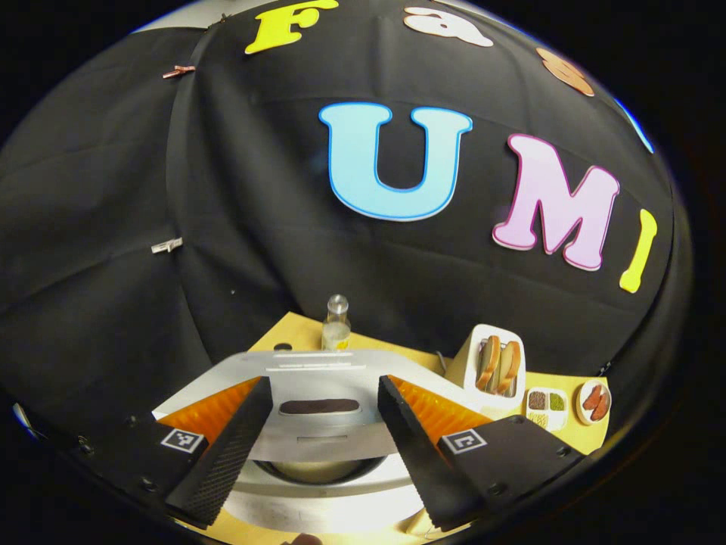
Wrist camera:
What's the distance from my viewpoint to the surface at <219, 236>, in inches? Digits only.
23.6
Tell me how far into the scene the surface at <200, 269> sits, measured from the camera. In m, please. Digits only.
0.639
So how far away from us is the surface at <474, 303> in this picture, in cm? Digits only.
52.9
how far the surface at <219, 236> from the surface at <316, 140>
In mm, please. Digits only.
406
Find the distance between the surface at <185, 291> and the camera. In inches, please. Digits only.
25.3
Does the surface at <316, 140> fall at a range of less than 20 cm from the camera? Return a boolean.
false
